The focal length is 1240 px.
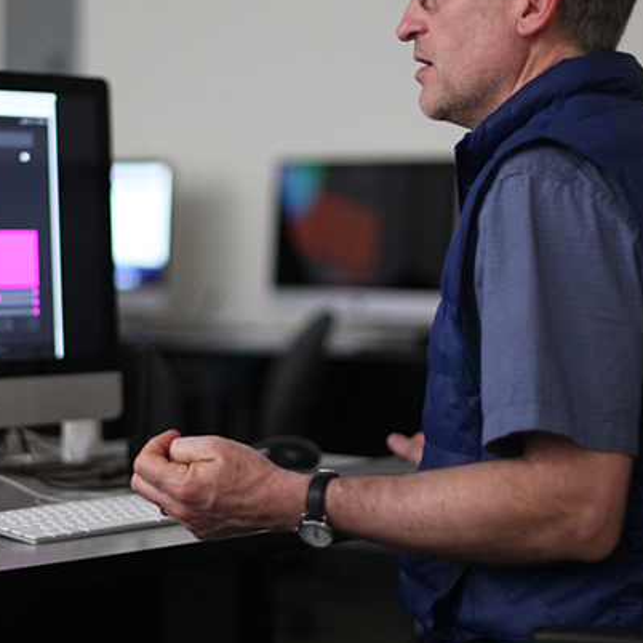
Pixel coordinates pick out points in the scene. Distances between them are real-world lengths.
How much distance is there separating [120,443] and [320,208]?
2406 mm

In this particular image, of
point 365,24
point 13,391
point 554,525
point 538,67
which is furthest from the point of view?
point 365,24

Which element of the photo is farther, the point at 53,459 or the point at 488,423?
the point at 53,459

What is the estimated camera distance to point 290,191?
4377mm

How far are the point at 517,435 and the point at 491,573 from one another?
0.14 m

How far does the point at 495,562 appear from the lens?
1.06m

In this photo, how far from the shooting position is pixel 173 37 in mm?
4837

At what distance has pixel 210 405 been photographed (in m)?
4.22

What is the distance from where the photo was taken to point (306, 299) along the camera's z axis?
4.53 m

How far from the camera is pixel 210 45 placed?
4.76 meters

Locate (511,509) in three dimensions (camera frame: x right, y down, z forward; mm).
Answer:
(155, 153, 1027)

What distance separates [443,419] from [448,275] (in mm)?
135

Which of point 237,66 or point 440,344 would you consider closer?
point 440,344

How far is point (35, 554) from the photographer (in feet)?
3.84

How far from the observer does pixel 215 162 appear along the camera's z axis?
478 cm

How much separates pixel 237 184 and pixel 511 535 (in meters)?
3.79

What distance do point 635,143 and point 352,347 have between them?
115 inches

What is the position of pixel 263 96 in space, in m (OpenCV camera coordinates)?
(-0.22, -0.85, 4.67)

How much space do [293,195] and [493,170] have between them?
331 cm

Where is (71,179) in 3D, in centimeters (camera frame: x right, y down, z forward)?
(-33, -19, 163)

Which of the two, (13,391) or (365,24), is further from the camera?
(365,24)

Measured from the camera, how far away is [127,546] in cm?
121

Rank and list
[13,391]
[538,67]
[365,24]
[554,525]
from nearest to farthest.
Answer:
[554,525] < [538,67] < [13,391] < [365,24]
